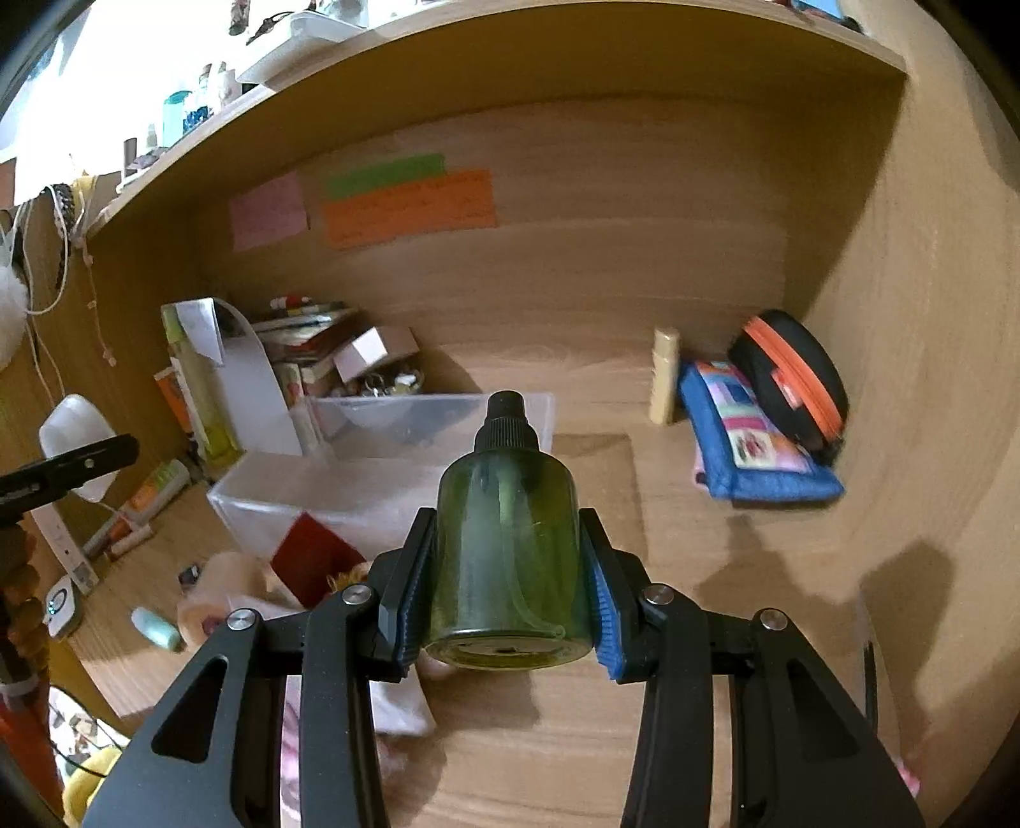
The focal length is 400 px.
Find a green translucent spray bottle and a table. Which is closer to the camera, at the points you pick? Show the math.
Green translucent spray bottle: at (509, 548), depth ≈ 8.4 cm
Table: at (734, 529), depth ≈ 26.5 cm
Comparison: 8.4 < 26.5
Closer: green translucent spray bottle
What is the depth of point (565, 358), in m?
0.435
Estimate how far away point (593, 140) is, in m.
0.304
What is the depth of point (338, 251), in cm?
41.7
